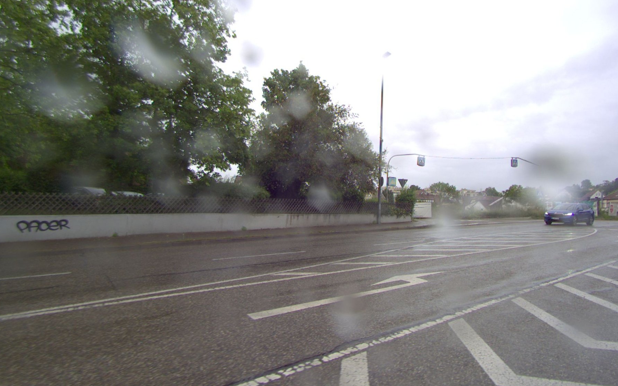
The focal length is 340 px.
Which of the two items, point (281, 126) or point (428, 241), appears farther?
point (281, 126)

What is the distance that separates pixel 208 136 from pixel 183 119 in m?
1.25

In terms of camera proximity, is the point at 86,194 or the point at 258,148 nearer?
the point at 86,194

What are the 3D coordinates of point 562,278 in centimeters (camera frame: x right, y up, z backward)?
(506, -165, -671)

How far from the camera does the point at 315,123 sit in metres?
20.2

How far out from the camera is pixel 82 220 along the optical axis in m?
12.4

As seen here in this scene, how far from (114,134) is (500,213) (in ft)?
130

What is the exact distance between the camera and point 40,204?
38.6ft

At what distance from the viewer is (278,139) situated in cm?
2054

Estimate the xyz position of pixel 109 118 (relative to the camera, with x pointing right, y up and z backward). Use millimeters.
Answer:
(-7283, 2601, -12541)

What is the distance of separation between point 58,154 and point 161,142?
15.1 feet

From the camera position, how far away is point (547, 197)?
144 ft

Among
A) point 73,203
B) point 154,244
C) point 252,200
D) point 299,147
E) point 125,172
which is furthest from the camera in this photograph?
point 299,147

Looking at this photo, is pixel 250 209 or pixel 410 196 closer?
pixel 250 209

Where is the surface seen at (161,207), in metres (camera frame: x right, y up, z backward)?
(-6.66, -0.63, -15.44)

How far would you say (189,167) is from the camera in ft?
57.7

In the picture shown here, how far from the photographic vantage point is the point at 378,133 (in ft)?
71.3

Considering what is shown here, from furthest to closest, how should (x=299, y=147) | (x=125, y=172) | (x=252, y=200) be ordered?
(x=299, y=147) > (x=252, y=200) > (x=125, y=172)

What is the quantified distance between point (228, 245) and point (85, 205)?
5894 mm

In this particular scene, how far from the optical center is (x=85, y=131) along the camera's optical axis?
12852mm

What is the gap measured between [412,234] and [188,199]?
9.84 meters

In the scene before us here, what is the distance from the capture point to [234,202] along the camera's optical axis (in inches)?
695

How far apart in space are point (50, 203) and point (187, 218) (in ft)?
15.4
